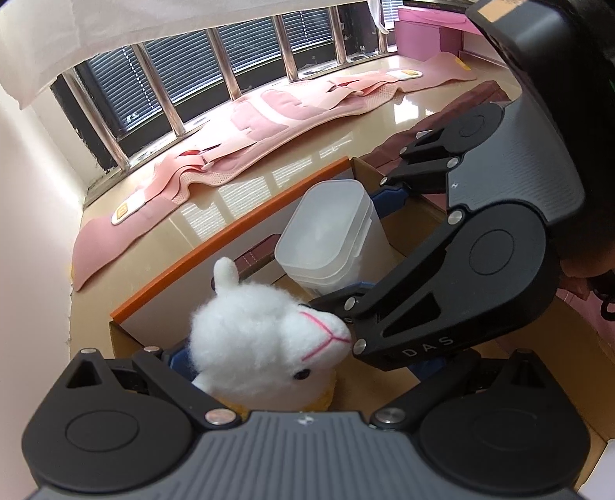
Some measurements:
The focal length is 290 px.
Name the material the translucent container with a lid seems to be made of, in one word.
Plastic

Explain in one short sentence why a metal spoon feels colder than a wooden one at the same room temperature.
Metal conducts heat away from your hand faster than wood does.

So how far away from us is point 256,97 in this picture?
about 49.4 centimeters

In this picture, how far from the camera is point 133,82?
about 46.5 centimeters

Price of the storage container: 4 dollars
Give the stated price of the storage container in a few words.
4 dollars

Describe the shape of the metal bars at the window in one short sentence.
The metal bars are long, straight and narrow.

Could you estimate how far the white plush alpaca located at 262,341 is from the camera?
about 9.5 centimeters

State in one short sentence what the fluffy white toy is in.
The fluffy white toy is in an open cardboard box.

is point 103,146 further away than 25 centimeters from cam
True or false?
true

